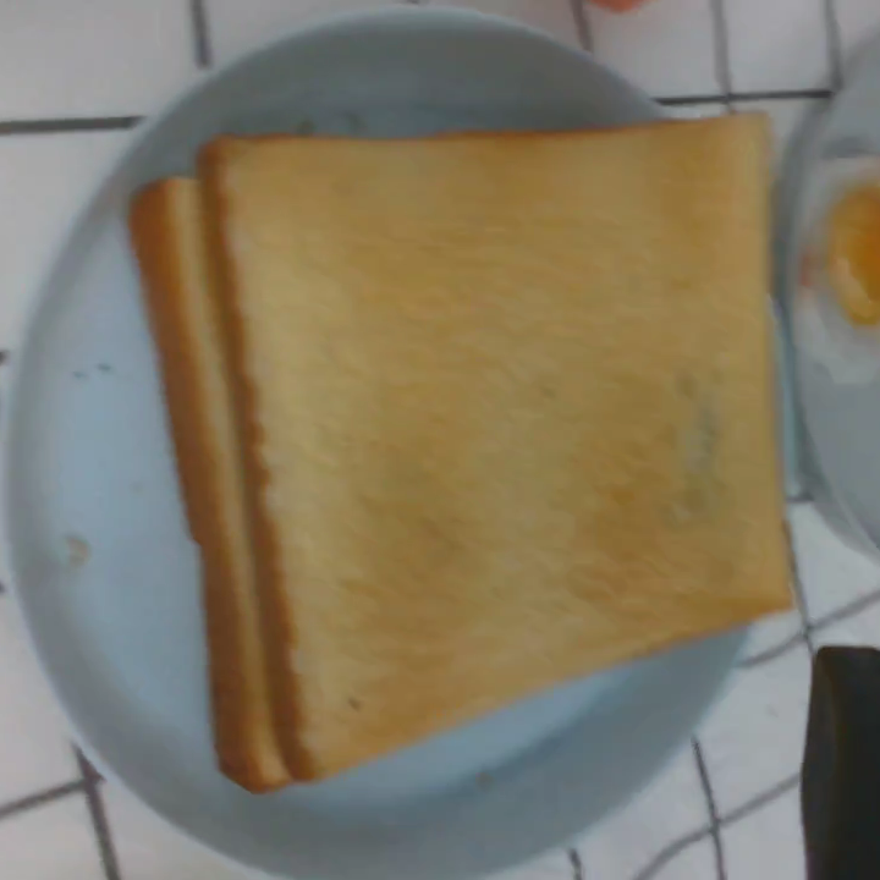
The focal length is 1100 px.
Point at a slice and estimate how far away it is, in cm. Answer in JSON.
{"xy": [493, 289], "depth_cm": 20.3}
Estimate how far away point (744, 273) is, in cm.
23.8
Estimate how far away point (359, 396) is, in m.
0.189
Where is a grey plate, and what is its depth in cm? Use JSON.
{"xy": [493, 792], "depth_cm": 25.1}
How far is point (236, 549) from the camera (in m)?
0.198
